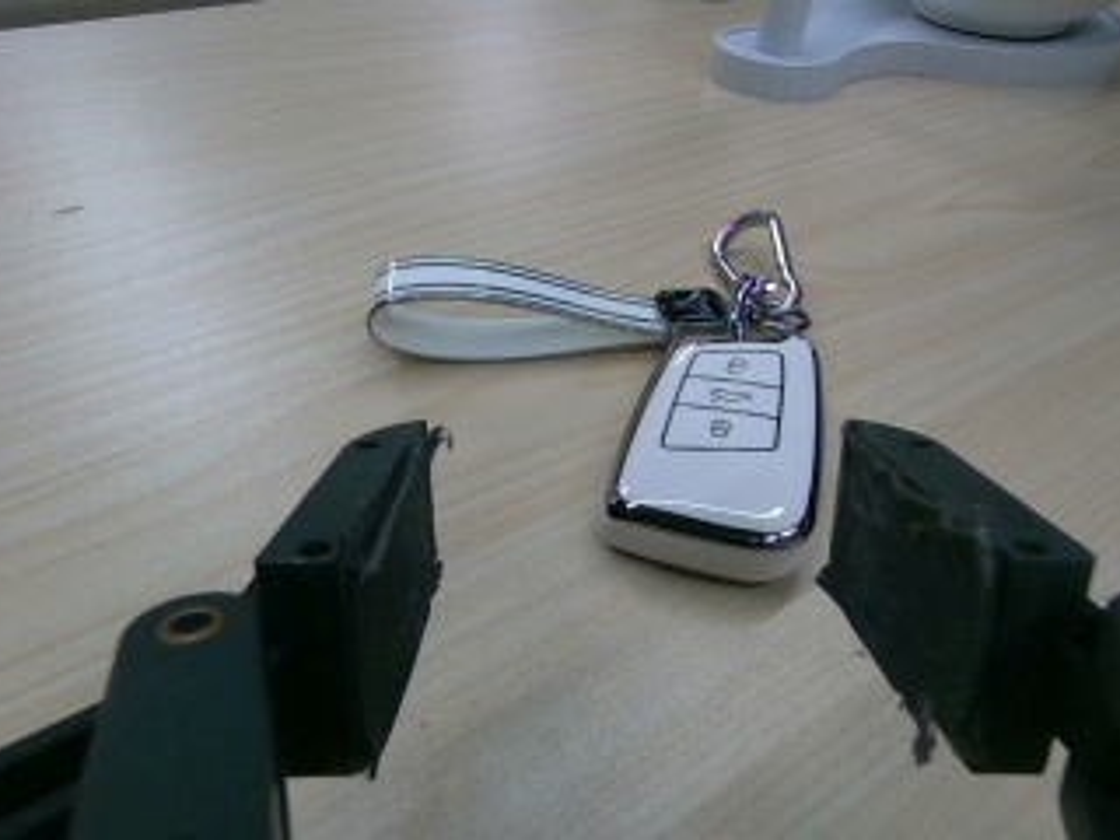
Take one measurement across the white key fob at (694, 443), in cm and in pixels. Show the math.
Real size: about 3.9 cm
Edge pixels: (626, 430), (818, 469)
Size in the image = sqrt((818 - 626)^2 + (469 - 430)^2) = 196 px
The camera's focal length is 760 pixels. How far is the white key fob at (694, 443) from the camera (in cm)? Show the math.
Distance = focal length * real size / size in the image = 760 * 3.9 / 196 = 15.1 cm
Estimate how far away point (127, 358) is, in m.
0.187
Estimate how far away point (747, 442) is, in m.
0.151
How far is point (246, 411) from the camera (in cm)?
17.5
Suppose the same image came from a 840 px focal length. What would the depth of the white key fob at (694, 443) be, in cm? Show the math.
Distance = focal length * real size / size in the image = 840 * 3.9 / 196 = 16.7 cm
